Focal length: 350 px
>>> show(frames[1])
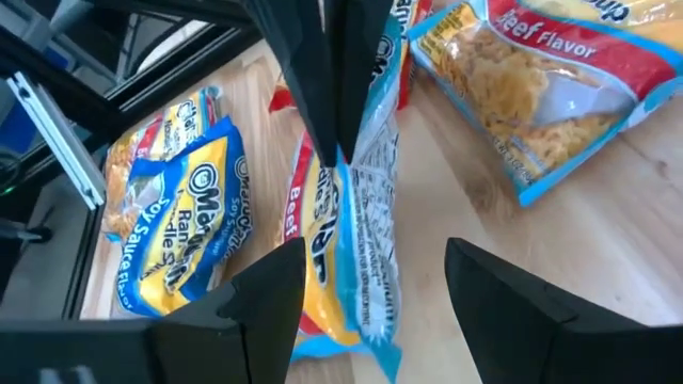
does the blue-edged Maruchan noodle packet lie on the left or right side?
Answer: right
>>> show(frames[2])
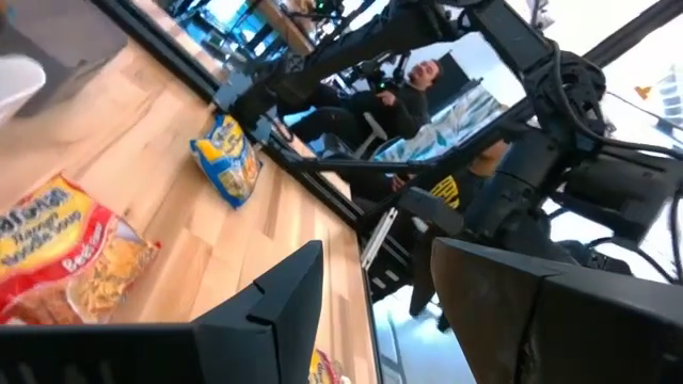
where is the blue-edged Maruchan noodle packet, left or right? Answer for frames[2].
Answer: left
